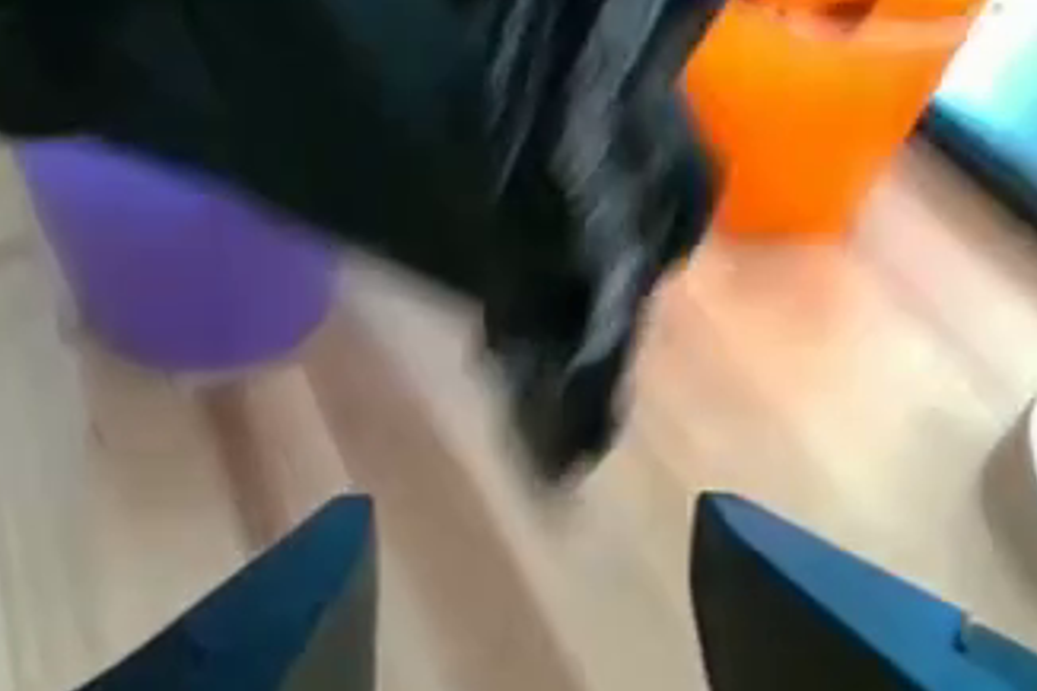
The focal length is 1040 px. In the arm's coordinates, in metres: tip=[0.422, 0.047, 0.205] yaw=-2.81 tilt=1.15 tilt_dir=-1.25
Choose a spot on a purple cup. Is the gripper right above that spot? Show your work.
Purple cup: at (195, 278)
Where the gripper would land: (553, 534)
Error right in the image ≈ -0.101 m
Error up in the image ≈ 0.224 m
Image right, in the arm's axes = (cos(yaw), sin(yaw)) = (cos(-2.81), sin(-2.81)) = (-0.946, -0.326)
Image up, in the arm's axes = (-sin(yaw), cos(yaw)) = (0.326, -0.946)
Move = error right × image right + error up × image up = -0.101 × (-0.946, -0.326) + 0.224 × (0.326, -0.946) = (0.169, -0.179) m
Goal = tip + move = (0.422, 0.047) + (0.169, -0.179) = (0.591, -0.132) m
Distance to move = √(0.169² + (-0.179)²) = 0.246 m
Lined up (within 0.02 m)? 0.246 ≥ 0.02, so no
